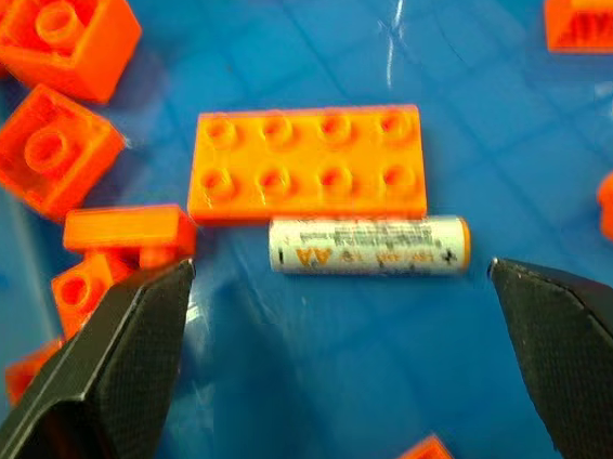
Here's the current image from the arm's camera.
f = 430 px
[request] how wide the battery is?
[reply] Around 1.4 cm.
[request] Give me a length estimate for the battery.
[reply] Around 5.0 cm.
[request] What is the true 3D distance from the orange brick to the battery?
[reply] Around 2.9 cm.
